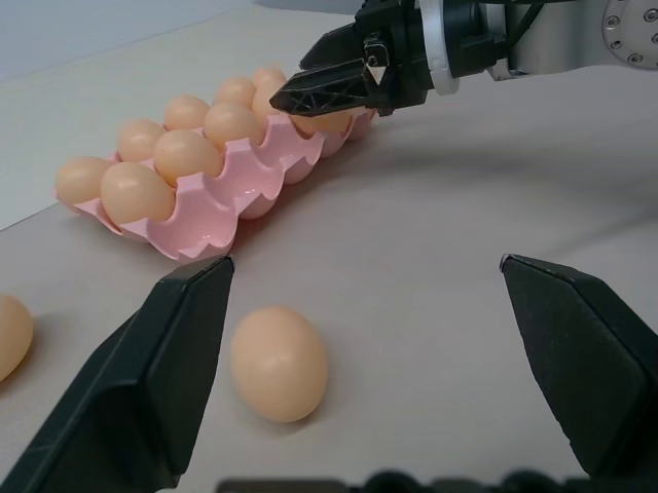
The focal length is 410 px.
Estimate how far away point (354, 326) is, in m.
0.197
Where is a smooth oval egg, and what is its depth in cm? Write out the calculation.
Position in the image: (181, 154)
Edge pixels: (155, 162), (215, 148)
Apparent size = sqrt((215 - 155)^2 + (162 - 148)^2) = 62 px
True size ≈ 3.8 cm
Distance from the camera = focal length * true size / apparent size = 410 * 3.8 / 62 = 25.1 cm
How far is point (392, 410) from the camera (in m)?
0.163
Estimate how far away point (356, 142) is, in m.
0.346
